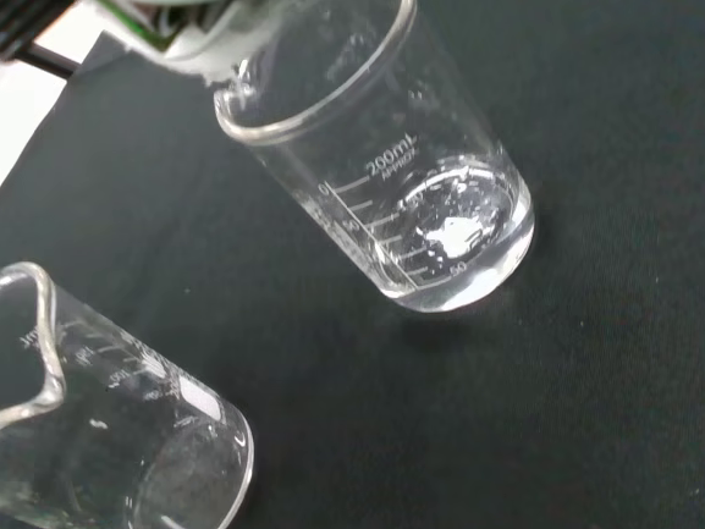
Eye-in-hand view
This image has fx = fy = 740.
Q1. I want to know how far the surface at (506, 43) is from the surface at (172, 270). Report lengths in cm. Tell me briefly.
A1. About 19.0 centimetres apart.

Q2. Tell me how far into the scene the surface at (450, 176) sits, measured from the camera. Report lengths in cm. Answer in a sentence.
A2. It's about 22.2 centimetres away.

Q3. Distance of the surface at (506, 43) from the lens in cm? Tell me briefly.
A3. Around 32.9 centimetres.

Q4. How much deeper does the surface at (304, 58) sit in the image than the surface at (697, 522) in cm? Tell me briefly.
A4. Roughly 6.3 centimetres.

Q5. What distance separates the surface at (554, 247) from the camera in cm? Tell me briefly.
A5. Looks like 25.0 centimetres.

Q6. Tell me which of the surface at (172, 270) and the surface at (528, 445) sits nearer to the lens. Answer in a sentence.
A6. The surface at (528, 445) is closer.

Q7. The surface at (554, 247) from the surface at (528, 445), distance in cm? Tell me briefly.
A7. Approximately 7.0 centimetres.

